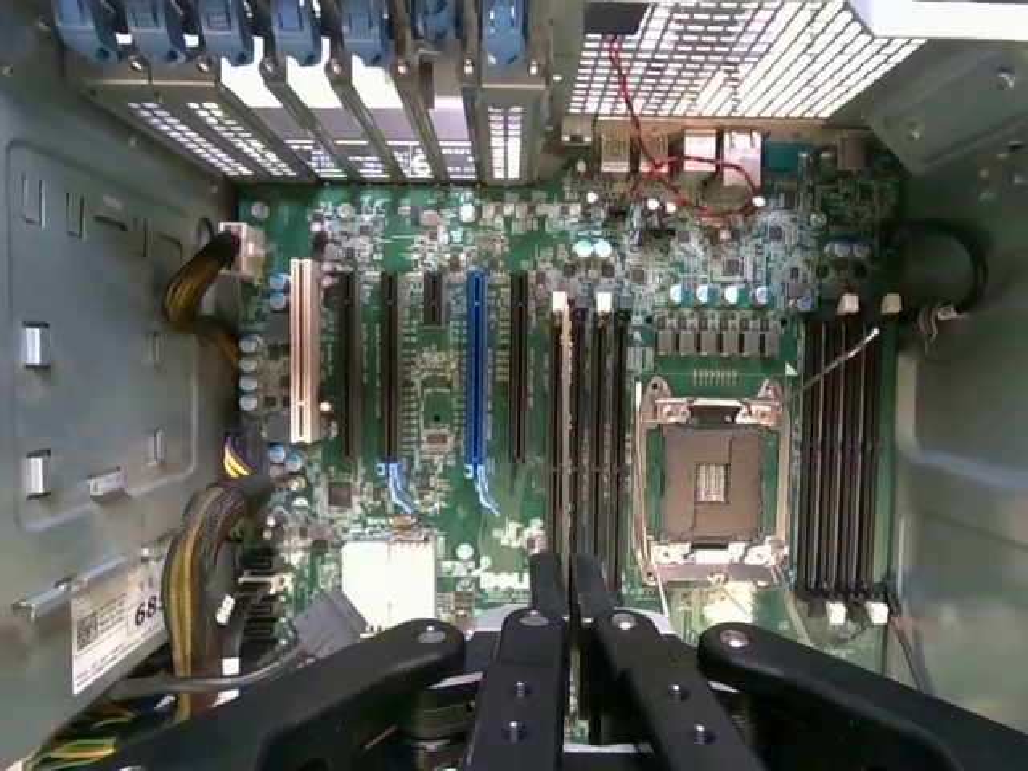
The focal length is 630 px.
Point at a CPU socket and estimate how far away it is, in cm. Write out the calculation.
Location: (713, 482)
Edge pixels: (713, 399), (713, 574)
Size in pixels = 574 - 399 = 175 px
Physical size ≈ 8.6 cm
Distance from the camera = focal length · physical size / size in pixels = 630 · 8.6 / 175 = 31.0 cm
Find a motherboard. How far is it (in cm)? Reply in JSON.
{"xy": [429, 410], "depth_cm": 30.6}
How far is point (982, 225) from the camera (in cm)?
25.6
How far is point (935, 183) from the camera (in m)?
0.28
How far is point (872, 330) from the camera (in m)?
0.30
